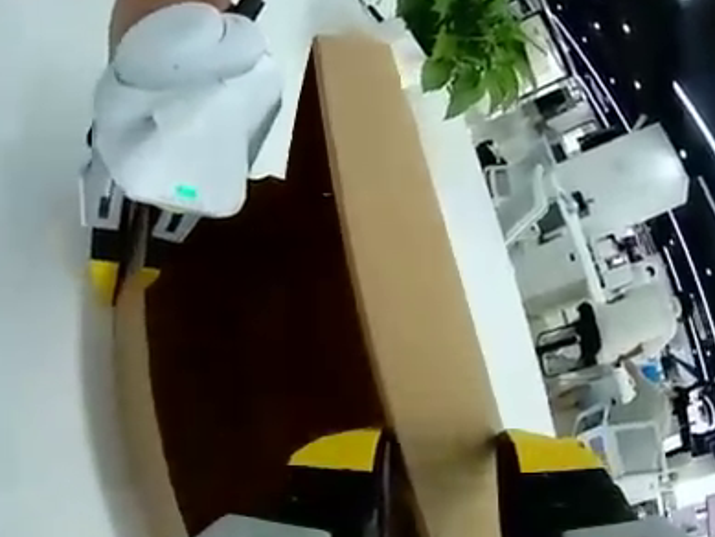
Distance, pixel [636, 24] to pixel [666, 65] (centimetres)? 65 cm
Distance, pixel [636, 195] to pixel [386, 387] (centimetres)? 551 cm
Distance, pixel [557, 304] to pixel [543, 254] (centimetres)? 44 cm
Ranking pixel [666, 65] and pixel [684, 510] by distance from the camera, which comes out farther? pixel [666, 65]
